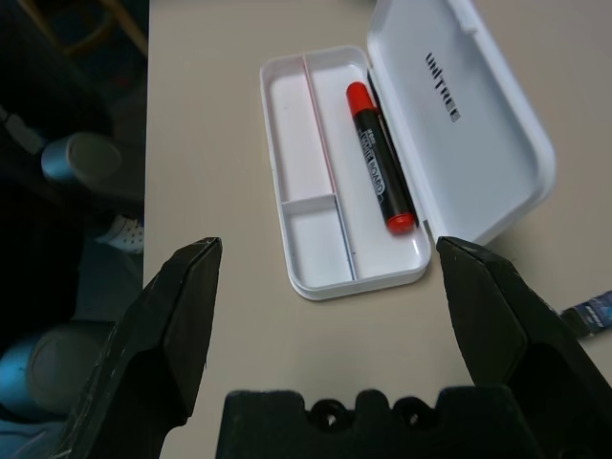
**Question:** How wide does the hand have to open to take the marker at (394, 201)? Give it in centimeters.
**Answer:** 1.8 cm

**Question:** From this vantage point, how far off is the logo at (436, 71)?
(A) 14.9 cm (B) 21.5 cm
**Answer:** (B)

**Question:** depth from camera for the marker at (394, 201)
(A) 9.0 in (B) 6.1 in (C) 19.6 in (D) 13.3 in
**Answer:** (A)

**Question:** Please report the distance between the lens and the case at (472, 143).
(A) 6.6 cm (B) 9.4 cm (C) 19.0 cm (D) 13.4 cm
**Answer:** (C)

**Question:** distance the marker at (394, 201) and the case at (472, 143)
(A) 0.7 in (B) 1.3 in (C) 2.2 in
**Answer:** (C)

